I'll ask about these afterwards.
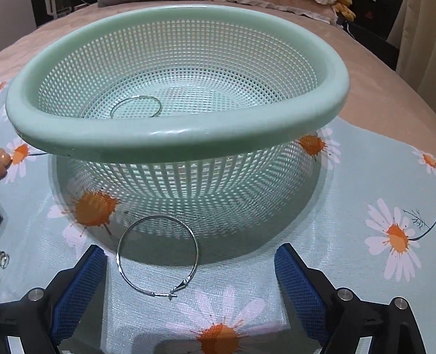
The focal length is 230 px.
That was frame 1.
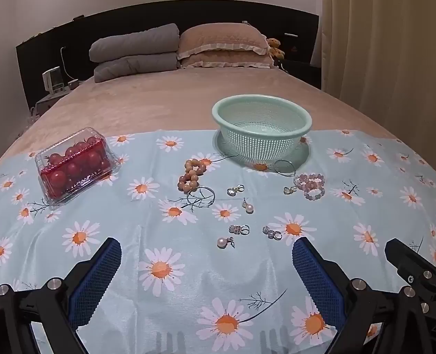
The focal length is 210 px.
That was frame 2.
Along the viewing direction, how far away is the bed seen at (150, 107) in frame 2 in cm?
~64.8 cm
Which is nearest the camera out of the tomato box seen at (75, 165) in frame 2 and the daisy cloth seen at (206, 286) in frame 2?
the daisy cloth
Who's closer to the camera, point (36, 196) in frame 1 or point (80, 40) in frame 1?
point (36, 196) in frame 1
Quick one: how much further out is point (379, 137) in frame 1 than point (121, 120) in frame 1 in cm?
~13.7 cm
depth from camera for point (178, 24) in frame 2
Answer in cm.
~142.4 cm
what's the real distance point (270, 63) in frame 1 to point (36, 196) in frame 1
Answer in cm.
~21.2 cm
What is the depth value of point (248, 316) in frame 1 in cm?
~9.5 cm
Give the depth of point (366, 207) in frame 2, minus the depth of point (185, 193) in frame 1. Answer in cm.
19.6 cm
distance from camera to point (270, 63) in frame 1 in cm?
~17.9 cm
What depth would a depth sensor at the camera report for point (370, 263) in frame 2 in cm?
~23.0 cm
